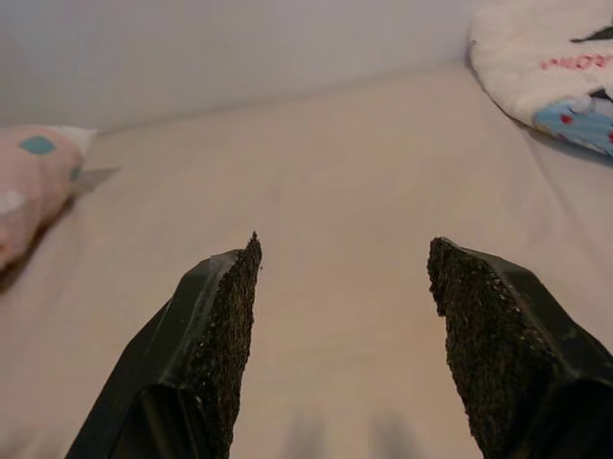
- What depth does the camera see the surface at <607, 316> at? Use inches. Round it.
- 12 in
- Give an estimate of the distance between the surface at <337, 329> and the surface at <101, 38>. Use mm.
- 798 mm
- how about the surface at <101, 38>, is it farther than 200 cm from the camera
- nope
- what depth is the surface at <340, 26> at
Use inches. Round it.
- 31 in
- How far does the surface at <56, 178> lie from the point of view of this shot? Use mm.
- 596 mm
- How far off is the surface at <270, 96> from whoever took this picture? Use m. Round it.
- 0.85 m
